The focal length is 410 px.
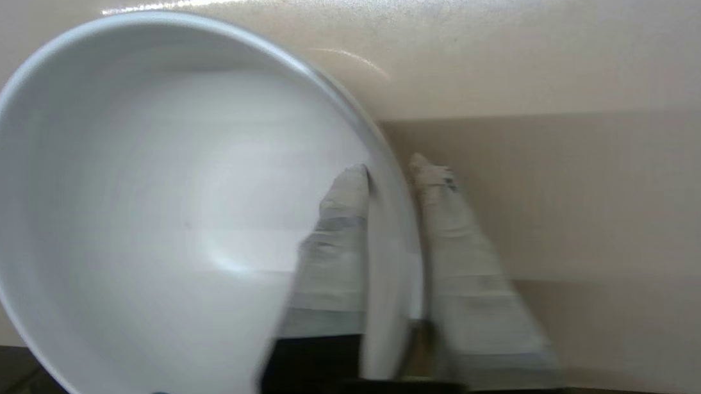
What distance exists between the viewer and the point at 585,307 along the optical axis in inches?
5.48

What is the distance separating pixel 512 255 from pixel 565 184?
2.9 centimetres

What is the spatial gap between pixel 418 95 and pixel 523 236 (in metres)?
0.058

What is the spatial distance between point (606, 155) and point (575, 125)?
14 mm

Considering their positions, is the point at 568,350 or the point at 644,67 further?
the point at 568,350

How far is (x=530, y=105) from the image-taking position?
0.126 metres

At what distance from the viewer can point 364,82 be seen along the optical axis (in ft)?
0.435

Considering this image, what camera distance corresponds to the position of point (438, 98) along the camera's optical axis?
13.0 cm

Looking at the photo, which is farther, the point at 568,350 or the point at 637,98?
the point at 568,350

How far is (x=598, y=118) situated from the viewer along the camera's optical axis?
0.404 ft

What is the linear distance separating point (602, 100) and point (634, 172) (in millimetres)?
25

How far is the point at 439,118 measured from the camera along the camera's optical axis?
132 mm

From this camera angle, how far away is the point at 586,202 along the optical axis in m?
0.130

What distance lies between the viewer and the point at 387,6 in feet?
0.412

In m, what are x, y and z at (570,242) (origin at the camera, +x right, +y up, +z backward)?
(0.073, -0.015, -0.134)

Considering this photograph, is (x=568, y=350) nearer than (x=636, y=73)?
No

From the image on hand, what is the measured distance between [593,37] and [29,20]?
7.34 inches

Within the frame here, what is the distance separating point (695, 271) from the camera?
0.130 metres

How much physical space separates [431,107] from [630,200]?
0.069 metres

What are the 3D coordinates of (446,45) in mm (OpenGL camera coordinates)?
(29, 46, -125)

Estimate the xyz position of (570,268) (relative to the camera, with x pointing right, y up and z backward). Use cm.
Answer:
(7.4, -2.4, -13.7)
